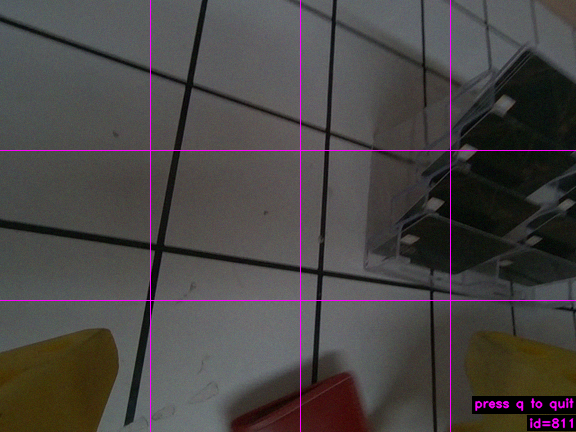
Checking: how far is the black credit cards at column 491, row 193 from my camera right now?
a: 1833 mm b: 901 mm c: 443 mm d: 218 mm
d
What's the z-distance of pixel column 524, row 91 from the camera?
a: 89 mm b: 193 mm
b
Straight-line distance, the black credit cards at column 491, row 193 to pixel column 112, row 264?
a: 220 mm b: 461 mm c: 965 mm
a
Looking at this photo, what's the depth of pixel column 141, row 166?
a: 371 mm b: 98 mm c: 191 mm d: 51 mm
c
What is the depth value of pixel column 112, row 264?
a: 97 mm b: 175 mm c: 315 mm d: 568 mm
b
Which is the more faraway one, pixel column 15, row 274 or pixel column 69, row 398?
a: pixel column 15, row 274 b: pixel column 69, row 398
a
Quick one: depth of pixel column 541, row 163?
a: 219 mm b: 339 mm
a
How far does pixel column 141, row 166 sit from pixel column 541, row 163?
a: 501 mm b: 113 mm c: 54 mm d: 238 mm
d
